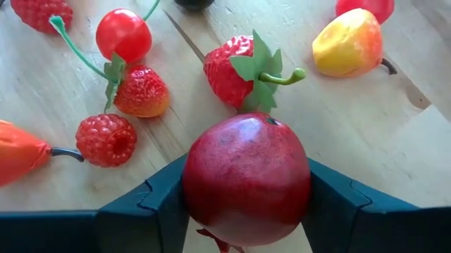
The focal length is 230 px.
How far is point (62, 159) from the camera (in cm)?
11.0
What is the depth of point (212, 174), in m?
0.071
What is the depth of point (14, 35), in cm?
12.2
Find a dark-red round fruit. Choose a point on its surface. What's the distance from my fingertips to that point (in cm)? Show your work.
Where the fingertips would meet: pixel (246, 164), depth ≈ 10.9 cm
Dark-red round fruit: pixel (246, 178), depth ≈ 6.9 cm
Ahead = object depth - fingertip depth = 6.9 - 10.9 = -4.0 cm
Right of the fingertips ≈ -0.4 cm
Down from the fingertips ≈ -0.3 cm
Distance = sqrt(ahead^2 + right^2 + down^2) = sqrt((-4.0)^2 + (-0.4)^2 + (-0.3)^2) = 4.0 cm
